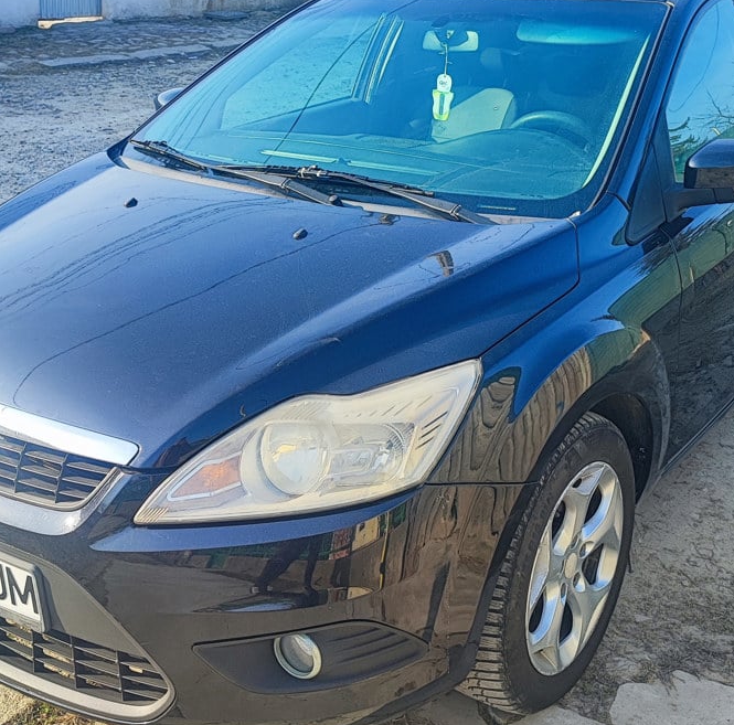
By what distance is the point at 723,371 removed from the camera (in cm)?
332

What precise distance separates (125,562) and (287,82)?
6.48ft

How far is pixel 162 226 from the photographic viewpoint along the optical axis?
272cm

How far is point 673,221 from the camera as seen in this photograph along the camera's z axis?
285cm

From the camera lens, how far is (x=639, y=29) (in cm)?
306

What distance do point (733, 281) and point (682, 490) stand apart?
81 centimetres

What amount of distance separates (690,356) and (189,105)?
1.79m

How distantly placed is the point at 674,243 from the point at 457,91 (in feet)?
2.63

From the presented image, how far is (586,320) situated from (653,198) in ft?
1.82

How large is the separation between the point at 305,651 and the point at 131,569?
1.19 ft

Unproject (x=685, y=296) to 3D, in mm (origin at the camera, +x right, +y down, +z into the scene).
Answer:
(850, -177, 2872)

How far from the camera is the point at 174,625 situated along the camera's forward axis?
1.99m

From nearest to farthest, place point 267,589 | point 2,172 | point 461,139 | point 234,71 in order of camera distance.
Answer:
point 267,589 < point 461,139 < point 234,71 < point 2,172

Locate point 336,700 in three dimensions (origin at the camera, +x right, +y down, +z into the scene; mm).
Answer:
(-58, 636, 2077)

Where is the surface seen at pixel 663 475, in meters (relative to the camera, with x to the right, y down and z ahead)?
(0.84, 0.32, 3.06)

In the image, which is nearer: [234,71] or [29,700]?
[29,700]

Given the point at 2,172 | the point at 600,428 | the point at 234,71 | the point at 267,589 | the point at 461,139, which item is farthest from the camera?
the point at 2,172

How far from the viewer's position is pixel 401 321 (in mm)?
2207

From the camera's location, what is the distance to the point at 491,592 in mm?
2197

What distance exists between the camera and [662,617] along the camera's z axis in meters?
2.97

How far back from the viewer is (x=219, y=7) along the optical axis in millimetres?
16179

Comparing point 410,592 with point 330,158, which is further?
point 330,158
